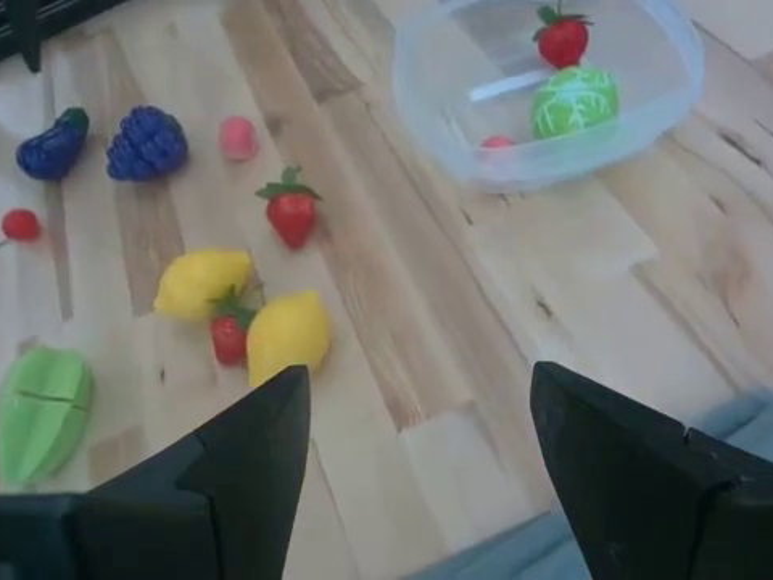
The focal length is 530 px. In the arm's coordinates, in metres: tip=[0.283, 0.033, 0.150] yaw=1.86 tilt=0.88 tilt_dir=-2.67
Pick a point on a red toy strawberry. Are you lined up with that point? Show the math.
Red toy strawberry: pixel (293, 198)
Spot straight below the gripper: (469, 495)
Gap right in the picture ≈ -0.093 m
Gap up in the picture ≈ 0.177 m
Picture right, in the arm's axes = (cos(yaw), sin(yaw)) = (cos(1.86), sin(1.86)) = (-0.285, 0.958)
Picture up, in the arm's axes = (-sin(yaw), cos(yaw)) = (-0.958, -0.285)
Move = gap right * picture right + gap up * picture up = -0.093 * (-0.285, 0.958) + 0.177 * (-0.958, -0.285) = (-0.143, -0.140) m
New position = tip + move = (0.283, 0.033) + (-0.143, -0.140) = (0.140, -0.107) m
Distance to move = sqrt((-0.143)^2 + (-0.140)^2) = 0.200 m
Lined up (within 0.02 m)? 0.200 >= 0.02, so no
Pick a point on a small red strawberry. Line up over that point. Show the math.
Small red strawberry: pixel (232, 316)
Spot straight below the gripper: (469, 495)
Gap right in the picture ≈ -0.124 m
Gap up in the picture ≈ 0.096 m
Picture right, in the arm's axes = (cos(yaw), sin(yaw)) = (cos(1.86), sin(1.86)) = (-0.285, 0.958)
Picture up, in the arm's axes = (-sin(yaw), cos(yaw)) = (-0.958, -0.285)
Move = gap right * picture right + gap up * picture up = -0.124 * (-0.285, 0.958) + 0.096 * (-0.958, -0.285) = (-0.057, -0.146) m
New position = tip + move = (0.283, 0.033) + (-0.057, -0.146) = (0.226, -0.113) m
Distance to move = sqrt((-0.057)^2 + (-0.146)^2) = 0.157 m
Lined up before moving (within 0.02 m)? 0.157 >= 0.02, so no
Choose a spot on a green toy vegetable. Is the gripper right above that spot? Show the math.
Green toy vegetable: pixel (45, 387)
Spot straight below the gripper: (469, 495)
Gap right in the picture ≈ -0.235 m
Gap up in the picture ≈ 0.060 m
Picture right, in the arm's axes = (cos(yaw), sin(yaw)) = (cos(1.86), sin(1.86)) = (-0.285, 0.958)
Picture up, in the arm's axes = (-sin(yaw), cos(yaw)) = (-0.958, -0.285)
Move = gap right * picture right + gap up * picture up = -0.235 * (-0.285, 0.958) + 0.060 * (-0.958, -0.285) = (0.009, -0.242) m
New position = tip + move = (0.283, 0.033) + (0.009, -0.242) = (0.292, -0.209) m
Distance to move = sqrt(0.009^2 + (-0.242)^2) = 0.242 m
Lined up (within 0.02 m)? 0.242 >= 0.02, so no
